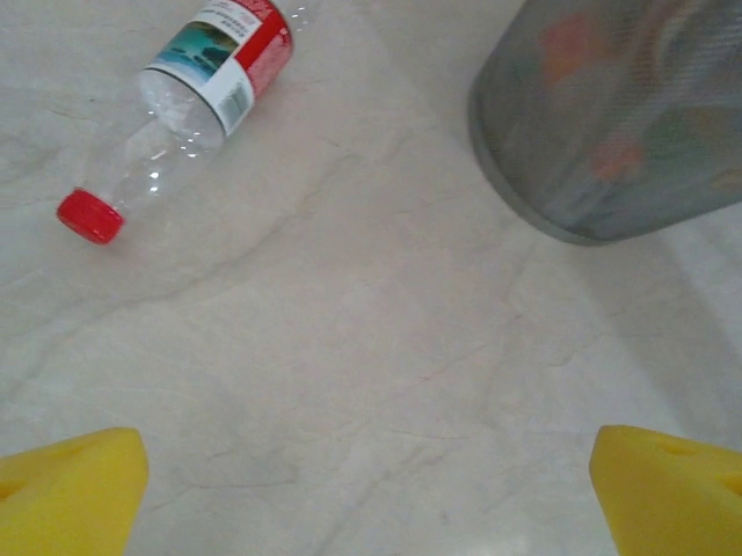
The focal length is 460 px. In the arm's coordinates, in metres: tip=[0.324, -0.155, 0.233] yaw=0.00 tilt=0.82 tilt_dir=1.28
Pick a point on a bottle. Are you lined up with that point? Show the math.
Bottle: pixel (199, 87)
Spot straight below the gripper: (266, 439)
Error right in the image: about -0.059 m
Error up in the image: about 0.200 m
Image right, in the arm's axes = (cos(yaw), sin(yaw)) = (cos(0.00), sin(0.00)) = (1.000, 0.000)
Image up, in the arm's axes = (-sin(yaw), cos(yaw)) = (0.000, 1.000)
Move = error right * image right + error up * image up = -0.059 * (1.000, 0.000) + 0.200 * (0.000, 1.000) = (-0.059, 0.200) m
New position = tip + move = (0.324, -0.155) + (-0.059, 0.200) = (0.265, 0.045) m
Length of the move = sqrt((-0.059)^2 + 0.200^2) = 0.209 m
Lined up (within 0.02 m)? 0.209 >= 0.02, so no
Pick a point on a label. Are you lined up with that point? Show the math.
Label: pixel (233, 49)
Spot straight below the gripper: (266, 439)
Error right in the image: about -0.042 m
Error up in the image: about 0.234 m
Image right, in the arm's axes = (cos(yaw), sin(yaw)) = (cos(0.00), sin(0.00)) = (1.000, 0.000)
Image up, in the arm's axes = (-sin(yaw), cos(yaw)) = (0.000, 1.000)
Move = error right * image right + error up * image up = -0.042 * (1.000, 0.000) + 0.234 * (0.000, 1.000) = (-0.042, 0.234) m
New position = tip + move = (0.324, -0.155) + (-0.042, 0.234) = (0.282, 0.079) m
Length of the move = sqrt((-0.042)^2 + 0.234^2) = 0.238 m
Lined up (within 0.02 m)? 0.238 >= 0.02, so no
